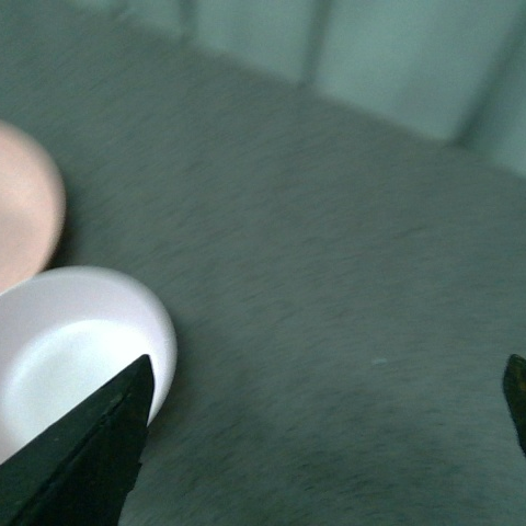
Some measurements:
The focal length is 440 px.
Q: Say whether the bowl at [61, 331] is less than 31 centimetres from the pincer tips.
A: yep
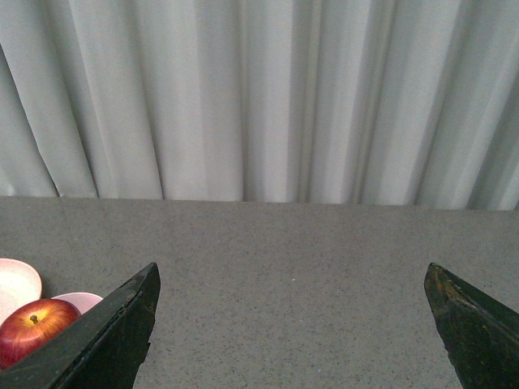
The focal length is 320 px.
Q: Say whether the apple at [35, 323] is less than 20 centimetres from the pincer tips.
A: nope
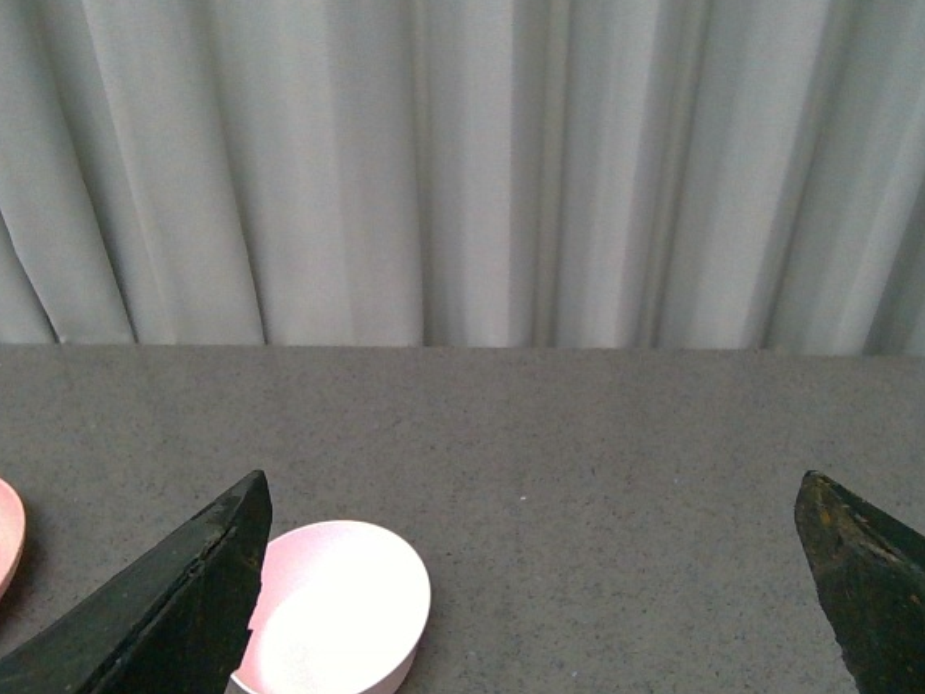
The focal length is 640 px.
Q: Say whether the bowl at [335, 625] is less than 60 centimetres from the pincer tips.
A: yep
